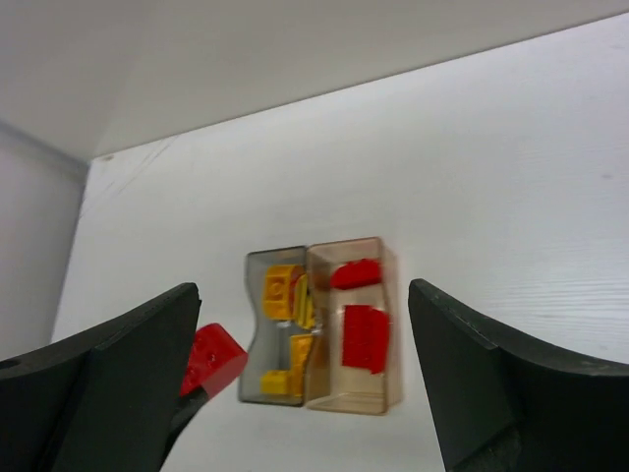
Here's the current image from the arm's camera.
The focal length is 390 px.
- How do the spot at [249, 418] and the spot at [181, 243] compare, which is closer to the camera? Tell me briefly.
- That would be the spot at [249, 418].
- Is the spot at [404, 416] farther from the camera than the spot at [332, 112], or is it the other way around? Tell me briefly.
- the spot at [332, 112]
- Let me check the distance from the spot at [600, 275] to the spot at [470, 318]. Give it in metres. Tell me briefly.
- Best guess: 0.309m.
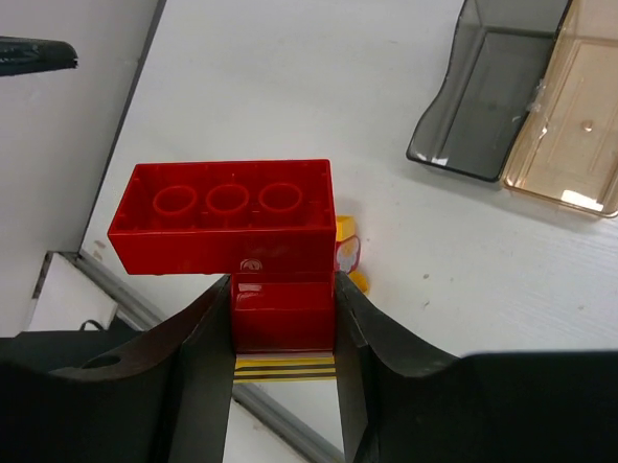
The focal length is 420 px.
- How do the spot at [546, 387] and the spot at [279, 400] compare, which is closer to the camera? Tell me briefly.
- That would be the spot at [546, 387].
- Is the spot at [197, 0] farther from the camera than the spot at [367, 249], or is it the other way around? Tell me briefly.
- the spot at [197, 0]
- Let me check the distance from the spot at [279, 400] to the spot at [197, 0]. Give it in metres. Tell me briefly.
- Best guess: 0.566m.
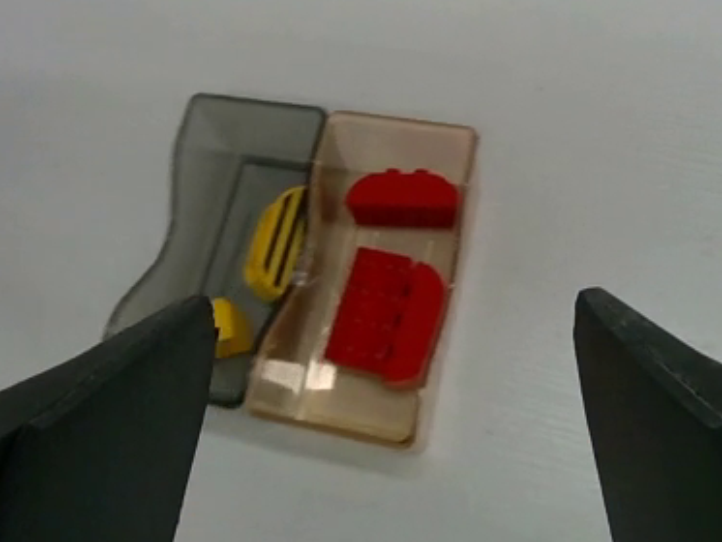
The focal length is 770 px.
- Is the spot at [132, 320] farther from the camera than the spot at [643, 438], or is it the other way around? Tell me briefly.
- the spot at [132, 320]
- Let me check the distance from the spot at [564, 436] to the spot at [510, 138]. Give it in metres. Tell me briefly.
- Best guess: 0.171m.
